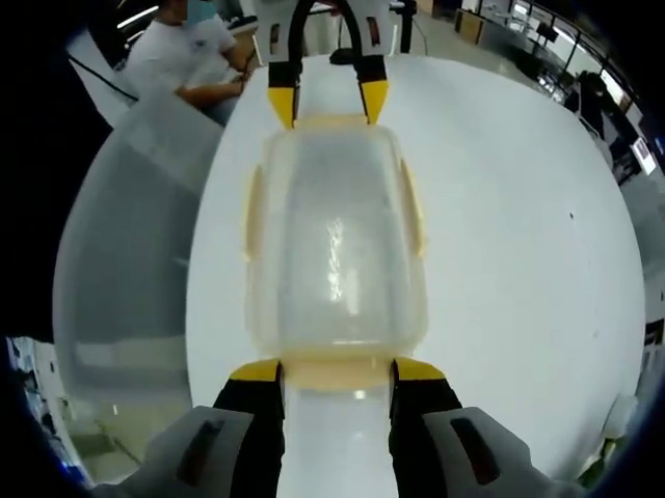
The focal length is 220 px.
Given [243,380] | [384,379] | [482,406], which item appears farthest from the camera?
[482,406]

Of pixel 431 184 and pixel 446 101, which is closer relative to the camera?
pixel 431 184

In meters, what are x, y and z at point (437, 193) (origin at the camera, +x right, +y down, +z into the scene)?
(0.120, -0.073, 0.232)

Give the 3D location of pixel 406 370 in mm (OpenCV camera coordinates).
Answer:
(33, 53, 88)

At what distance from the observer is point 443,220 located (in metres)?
0.22

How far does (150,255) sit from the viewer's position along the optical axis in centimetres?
21.3

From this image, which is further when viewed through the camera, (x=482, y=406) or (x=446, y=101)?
(x=446, y=101)

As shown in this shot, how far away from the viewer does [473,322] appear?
186 millimetres

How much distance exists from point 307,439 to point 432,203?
28.9cm

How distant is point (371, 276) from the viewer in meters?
0.17

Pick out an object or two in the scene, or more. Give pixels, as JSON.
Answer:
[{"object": "chair", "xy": [125, 260]}, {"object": "seated person", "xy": [197, 52]}]

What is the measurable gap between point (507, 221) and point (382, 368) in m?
0.24

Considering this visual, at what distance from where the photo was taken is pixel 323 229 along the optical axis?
18.4 cm

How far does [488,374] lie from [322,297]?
0.641 ft

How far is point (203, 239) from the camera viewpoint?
0.24 m

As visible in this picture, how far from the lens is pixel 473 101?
291 millimetres

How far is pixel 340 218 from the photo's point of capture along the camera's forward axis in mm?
185

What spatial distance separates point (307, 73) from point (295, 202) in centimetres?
37.9
